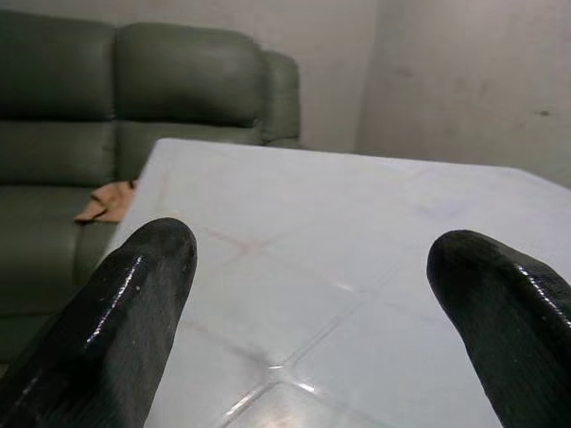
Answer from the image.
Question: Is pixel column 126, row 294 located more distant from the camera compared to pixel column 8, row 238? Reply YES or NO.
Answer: NO

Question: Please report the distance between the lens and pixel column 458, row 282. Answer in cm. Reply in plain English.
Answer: 9 cm or so.

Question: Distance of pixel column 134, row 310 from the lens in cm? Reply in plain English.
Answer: About 7 cm from the camera.

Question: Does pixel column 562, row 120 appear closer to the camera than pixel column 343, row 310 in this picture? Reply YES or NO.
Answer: NO

